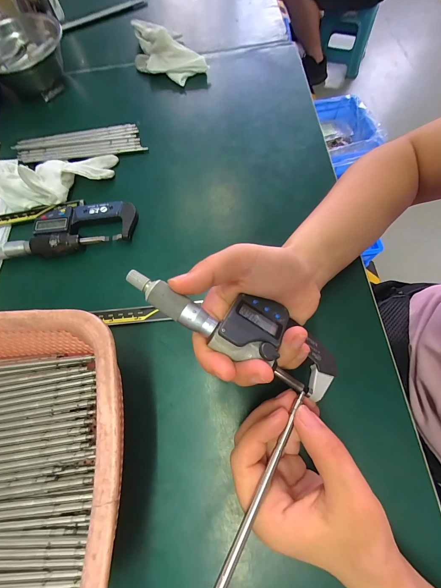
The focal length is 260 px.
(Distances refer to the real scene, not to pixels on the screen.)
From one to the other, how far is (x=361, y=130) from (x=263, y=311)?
3.458 ft

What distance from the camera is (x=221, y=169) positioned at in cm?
32.7

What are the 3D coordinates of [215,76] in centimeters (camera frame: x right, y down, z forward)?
(-0.7, -30.6, 37.7)

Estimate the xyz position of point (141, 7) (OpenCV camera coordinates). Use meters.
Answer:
(-0.127, -0.455, 0.431)

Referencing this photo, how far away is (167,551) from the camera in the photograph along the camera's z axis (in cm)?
18.7

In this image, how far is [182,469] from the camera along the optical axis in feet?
0.689

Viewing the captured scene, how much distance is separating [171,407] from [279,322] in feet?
0.421

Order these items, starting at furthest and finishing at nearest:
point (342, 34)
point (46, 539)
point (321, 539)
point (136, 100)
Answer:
point (342, 34) → point (136, 100) → point (46, 539) → point (321, 539)

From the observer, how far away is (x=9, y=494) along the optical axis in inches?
7.68

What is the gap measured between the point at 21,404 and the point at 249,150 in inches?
14.31

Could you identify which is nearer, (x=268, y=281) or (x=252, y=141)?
(x=268, y=281)

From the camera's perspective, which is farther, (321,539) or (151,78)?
(151,78)

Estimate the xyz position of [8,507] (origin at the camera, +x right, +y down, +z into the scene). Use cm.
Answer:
(-16.6, 16.8, 19.2)

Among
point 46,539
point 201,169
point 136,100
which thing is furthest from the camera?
point 136,100

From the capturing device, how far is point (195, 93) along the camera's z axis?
37.3 centimetres

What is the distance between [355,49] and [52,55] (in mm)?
1588

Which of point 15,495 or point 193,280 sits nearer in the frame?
point 193,280

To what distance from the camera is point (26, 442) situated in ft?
0.674

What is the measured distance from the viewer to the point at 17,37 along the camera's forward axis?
0.359 metres

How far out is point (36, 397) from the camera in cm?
21.7

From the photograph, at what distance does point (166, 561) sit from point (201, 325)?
0.609 ft

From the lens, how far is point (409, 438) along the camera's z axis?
0.702 ft

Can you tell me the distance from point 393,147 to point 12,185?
16.09 inches
